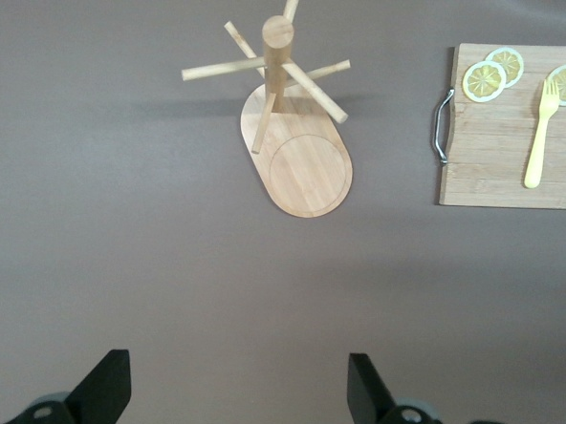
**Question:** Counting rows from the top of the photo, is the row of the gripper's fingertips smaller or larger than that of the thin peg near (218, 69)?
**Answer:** larger

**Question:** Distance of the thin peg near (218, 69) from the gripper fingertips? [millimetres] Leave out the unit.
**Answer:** 270

